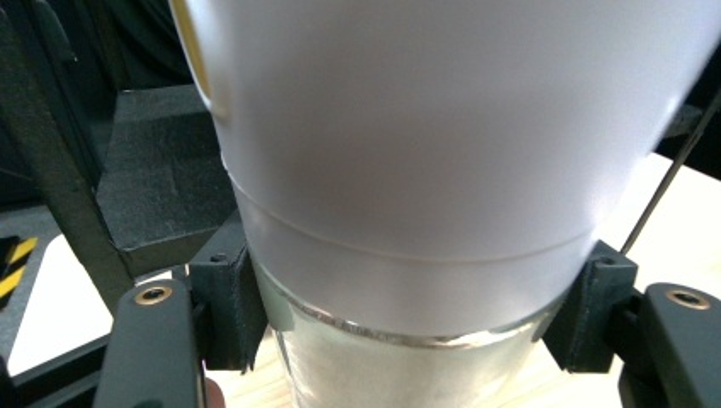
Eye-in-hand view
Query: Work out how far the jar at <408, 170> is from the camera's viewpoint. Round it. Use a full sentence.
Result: Relative to the camera, the jar at <408, 170> sits at a depth of 4 cm.
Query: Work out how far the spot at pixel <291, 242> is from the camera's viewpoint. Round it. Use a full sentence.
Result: Relative to the camera, the spot at pixel <291, 242> sits at a depth of 6 cm.
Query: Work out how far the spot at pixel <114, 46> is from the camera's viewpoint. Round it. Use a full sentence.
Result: Relative to the camera, the spot at pixel <114, 46> sits at a depth of 172 cm.
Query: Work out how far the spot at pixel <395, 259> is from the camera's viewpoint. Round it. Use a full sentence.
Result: Relative to the camera, the spot at pixel <395, 259> sits at a depth of 5 cm.
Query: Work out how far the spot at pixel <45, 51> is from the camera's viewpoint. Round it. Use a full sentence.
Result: Relative to the camera, the spot at pixel <45, 51> sits at a depth of 119 cm.
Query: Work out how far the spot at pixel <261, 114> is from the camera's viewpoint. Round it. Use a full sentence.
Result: Relative to the camera, the spot at pixel <261, 114> sits at a depth of 5 cm.
